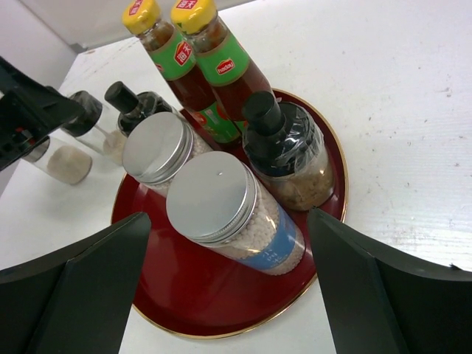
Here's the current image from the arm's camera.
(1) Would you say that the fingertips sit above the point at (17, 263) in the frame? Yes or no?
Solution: Yes.
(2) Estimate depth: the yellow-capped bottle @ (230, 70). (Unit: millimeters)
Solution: 233 mm.
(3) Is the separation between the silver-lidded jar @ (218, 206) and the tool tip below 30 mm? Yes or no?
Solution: Yes.
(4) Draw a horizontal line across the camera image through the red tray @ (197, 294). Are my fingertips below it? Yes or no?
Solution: No.
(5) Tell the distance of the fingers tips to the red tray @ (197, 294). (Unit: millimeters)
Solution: 197 mm.
